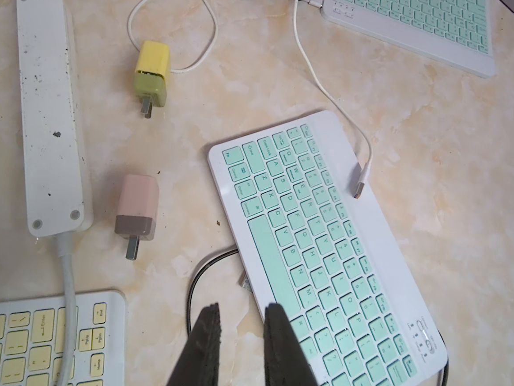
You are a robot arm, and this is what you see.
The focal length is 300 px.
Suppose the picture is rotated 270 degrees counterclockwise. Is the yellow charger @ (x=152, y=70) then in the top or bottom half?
Top.

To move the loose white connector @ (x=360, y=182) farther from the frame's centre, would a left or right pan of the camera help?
Left.

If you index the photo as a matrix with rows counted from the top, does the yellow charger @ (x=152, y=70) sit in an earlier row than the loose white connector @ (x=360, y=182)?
Yes.

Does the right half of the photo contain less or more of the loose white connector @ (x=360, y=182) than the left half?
More.

